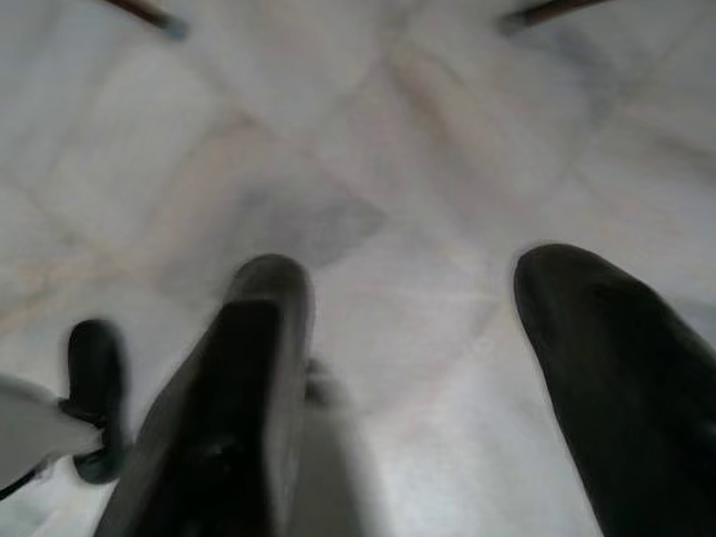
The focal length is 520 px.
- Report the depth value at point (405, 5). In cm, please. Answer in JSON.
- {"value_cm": 67.6}
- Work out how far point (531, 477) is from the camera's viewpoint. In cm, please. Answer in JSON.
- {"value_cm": 64.7}
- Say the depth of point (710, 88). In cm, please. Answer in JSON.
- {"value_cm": 77.7}
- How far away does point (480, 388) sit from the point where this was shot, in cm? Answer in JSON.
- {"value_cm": 65.0}
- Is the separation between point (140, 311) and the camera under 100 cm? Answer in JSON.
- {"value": true}
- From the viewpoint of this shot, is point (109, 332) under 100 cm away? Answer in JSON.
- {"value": true}
